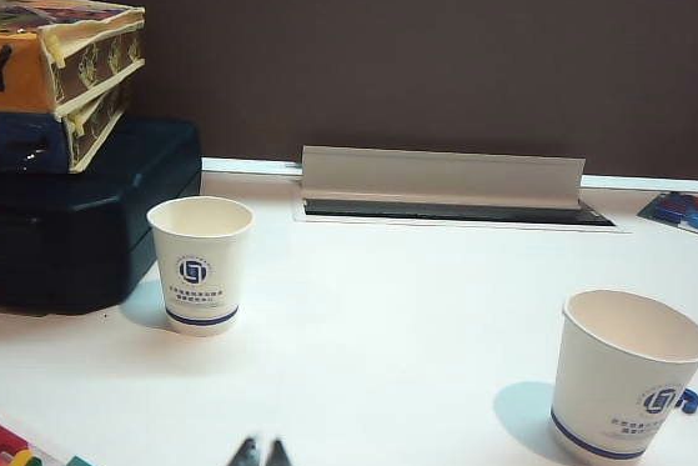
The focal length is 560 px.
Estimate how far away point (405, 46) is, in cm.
68.4
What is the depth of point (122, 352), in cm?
38.9
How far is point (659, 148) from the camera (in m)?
0.777
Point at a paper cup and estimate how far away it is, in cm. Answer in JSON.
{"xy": [632, 355], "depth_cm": 28.6}
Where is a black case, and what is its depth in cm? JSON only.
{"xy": [24, 242], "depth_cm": 39.8}
